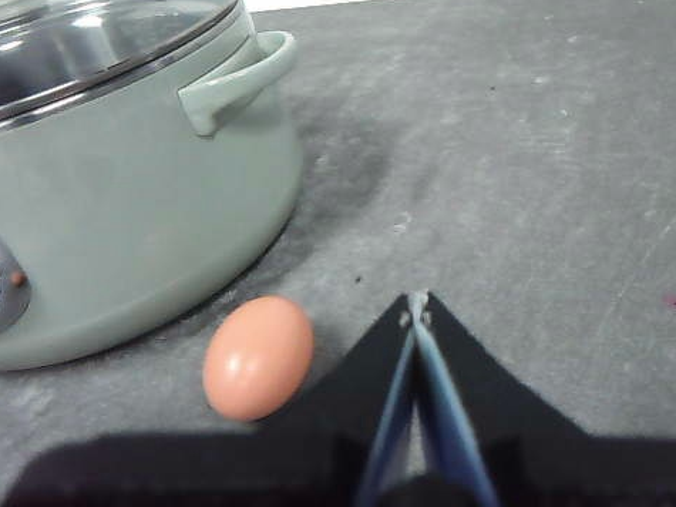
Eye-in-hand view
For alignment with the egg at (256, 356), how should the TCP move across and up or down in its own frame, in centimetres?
It's 6.7 centimetres to the left and 9.1 centimetres down.
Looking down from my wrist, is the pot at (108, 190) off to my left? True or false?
true
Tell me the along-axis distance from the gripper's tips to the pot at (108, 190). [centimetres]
14.6 centimetres along the approach axis.
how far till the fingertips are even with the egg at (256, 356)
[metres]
0.110 metres from the fingertips.
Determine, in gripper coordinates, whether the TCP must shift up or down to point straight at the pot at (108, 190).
In the gripper frame, the vertical direction toward the pot at (108, 190) is down.
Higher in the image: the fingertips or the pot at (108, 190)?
The pot at (108, 190) is higher in the image.
